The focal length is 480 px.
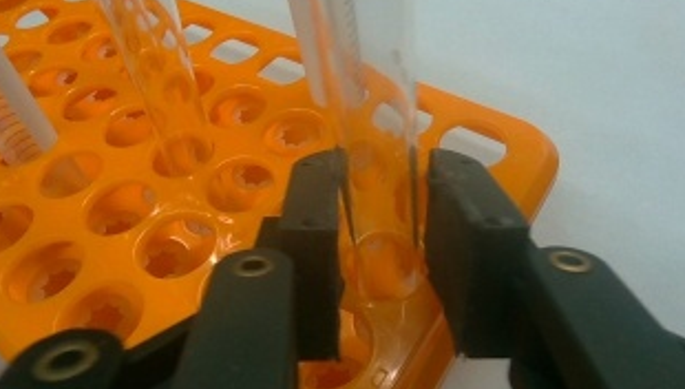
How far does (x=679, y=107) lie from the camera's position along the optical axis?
0.197 meters

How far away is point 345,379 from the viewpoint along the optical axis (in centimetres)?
9.0

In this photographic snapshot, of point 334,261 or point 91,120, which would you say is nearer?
point 334,261

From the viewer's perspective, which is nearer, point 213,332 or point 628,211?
point 213,332

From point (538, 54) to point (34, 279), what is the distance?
0.219 metres

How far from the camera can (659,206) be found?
167mm

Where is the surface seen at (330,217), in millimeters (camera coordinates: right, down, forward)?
(-2, 4, 79)

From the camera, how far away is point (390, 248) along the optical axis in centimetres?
9.3

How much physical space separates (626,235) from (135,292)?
6.01 inches

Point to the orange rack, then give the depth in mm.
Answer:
(155, 230), 120 mm

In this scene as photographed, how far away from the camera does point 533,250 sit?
7.7 cm

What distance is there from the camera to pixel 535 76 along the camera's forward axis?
8.54 inches

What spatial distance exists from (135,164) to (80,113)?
39mm

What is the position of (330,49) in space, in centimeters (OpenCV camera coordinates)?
(-0.2, -2.2, 7.5)

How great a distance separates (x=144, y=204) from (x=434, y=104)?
86mm

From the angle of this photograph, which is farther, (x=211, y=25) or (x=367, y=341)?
(x=211, y=25)

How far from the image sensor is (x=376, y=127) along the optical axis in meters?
0.081

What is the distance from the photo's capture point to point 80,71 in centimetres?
16.5

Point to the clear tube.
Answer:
[356,98]
